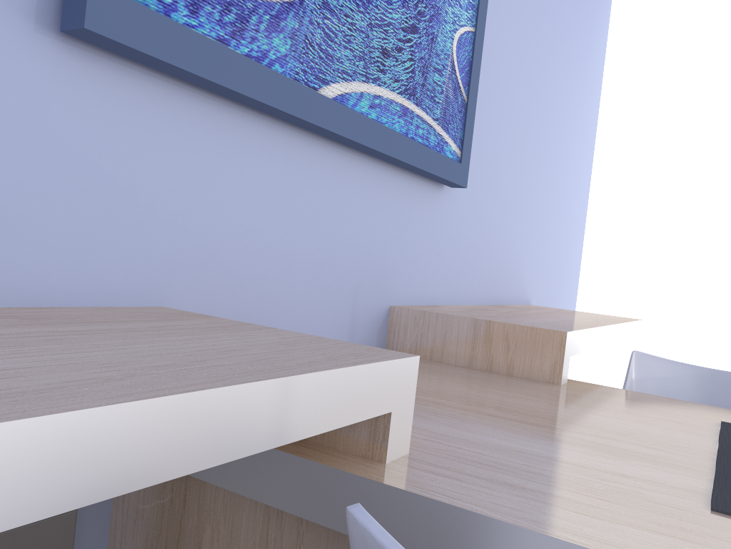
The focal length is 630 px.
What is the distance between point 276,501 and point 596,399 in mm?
808

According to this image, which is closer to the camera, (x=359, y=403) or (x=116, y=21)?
(x=359, y=403)

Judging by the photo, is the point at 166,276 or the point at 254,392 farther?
the point at 166,276

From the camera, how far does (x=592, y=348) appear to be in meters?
1.70

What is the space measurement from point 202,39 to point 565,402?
92 centimetres

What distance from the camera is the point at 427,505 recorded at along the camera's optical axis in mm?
640

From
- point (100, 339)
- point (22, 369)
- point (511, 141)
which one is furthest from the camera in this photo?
point (511, 141)

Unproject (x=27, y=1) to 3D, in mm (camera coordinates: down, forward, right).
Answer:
(-337, 782, -418)

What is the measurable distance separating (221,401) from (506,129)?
6.57 ft

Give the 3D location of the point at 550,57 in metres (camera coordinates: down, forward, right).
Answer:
(-0.90, 2.64, 0.77)

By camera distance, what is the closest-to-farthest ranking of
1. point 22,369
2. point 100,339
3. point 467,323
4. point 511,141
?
point 22,369 < point 100,339 < point 467,323 < point 511,141

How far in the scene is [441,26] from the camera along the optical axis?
1.60 m

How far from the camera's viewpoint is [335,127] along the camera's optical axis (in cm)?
125

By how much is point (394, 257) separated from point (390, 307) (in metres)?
0.13

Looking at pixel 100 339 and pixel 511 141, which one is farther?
pixel 511 141

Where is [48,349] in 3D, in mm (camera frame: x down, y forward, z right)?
(66, 558, -279)

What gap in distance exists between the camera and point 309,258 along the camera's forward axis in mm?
1342

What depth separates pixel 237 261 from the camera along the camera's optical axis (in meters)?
1.15

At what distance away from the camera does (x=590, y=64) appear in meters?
3.25

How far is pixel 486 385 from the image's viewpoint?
1326mm

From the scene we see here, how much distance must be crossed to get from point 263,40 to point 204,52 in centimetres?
14

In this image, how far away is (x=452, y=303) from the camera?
203 cm

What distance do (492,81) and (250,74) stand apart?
4.24 ft
